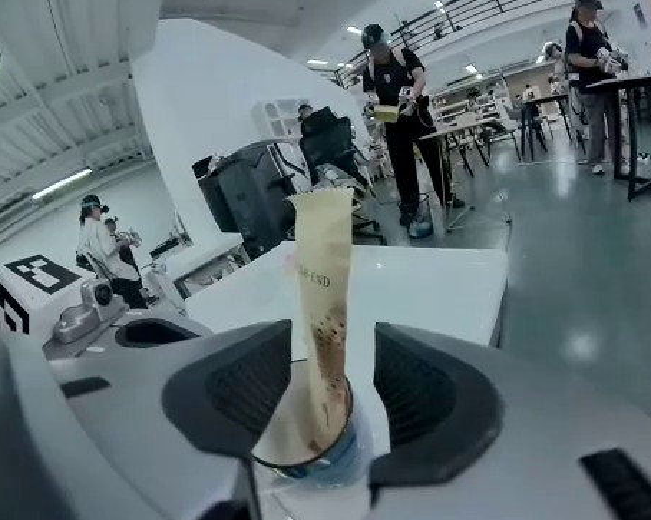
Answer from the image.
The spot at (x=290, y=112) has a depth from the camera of 2.86 metres.
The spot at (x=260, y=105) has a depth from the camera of 2.56 metres.
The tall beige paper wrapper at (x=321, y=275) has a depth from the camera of 0.11 metres.
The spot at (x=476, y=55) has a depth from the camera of 2.95 metres.
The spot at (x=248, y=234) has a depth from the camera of 1.78 metres.
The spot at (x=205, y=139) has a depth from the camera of 2.26 metres.
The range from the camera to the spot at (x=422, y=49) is 3.40 metres.
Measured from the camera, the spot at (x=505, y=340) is 0.60 metres away.
